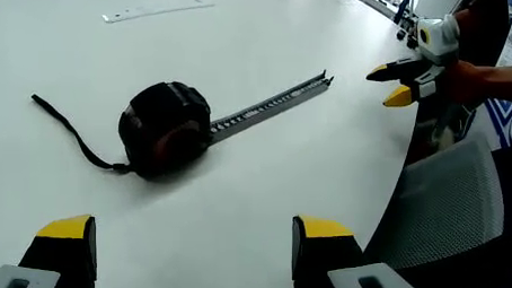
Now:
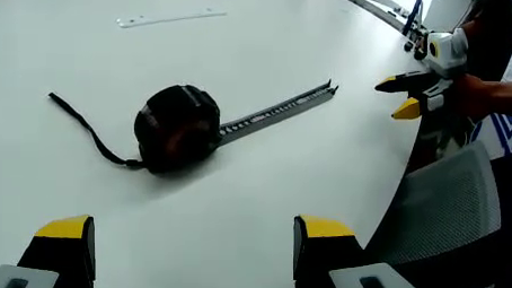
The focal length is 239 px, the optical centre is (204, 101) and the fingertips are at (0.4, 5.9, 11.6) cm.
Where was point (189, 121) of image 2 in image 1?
[177, 121]
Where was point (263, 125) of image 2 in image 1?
[257, 120]
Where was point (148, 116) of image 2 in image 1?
[132, 118]
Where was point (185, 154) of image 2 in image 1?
[175, 155]
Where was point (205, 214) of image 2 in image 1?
[200, 216]
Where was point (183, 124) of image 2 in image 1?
[170, 125]
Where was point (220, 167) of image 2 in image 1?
[214, 166]
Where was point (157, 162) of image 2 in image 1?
[145, 165]
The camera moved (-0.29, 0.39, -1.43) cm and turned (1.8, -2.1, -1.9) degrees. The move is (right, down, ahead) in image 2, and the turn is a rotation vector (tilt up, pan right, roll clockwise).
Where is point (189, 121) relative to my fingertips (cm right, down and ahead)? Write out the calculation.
Match in image 1: (177, 121)
Lens distortion: small
Without the rotation = (177, 121) rotated by (-1.8, 2.1, 1.9) degrees = (185, 128)
Parallax in y = 128 - 121 = 7 px, too small to triangulate
Estimated depth ≈ 20.9 cm
Right of the camera = (x - centre x) * depth / focal length = (189 - 204) * 20.9 / 239 = -1.3 cm
Down from the camera = (y - centre y) * depth / focal length = (121 - 101) * 20.9 / 239 = 1.7 cm
From the fingertips = (right, down, depth) - fingertips = (-1.3, 1.7, 20.9) - (0.4, 5.9, 11.6) = (-1.7, -4.2, 9.3) cm
Would closing now pinch that exact spot? no
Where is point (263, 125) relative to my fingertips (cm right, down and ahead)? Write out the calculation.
Match in image 1: (257, 120)
Lens distortion: small
Without the rotation = (257, 120) rotated by (-1.8, 2.1, 1.9) degrees = (266, 130)
Parallax in y = 130 - 125 = 5 px, too small to triangulate
Estimated depth ≈ 31.4 cm
Right of the camera ≈ 8.0 cm
Down from the camera ≈ 3.3 cm
From the fingertips = (right, down, depth) - fingertips = (8.0, 3.3, 31.4) - (0.4, 5.9, 11.6) = (7.6, -2.6, 19.8) cm
Would closing now pinch that exact spot? no
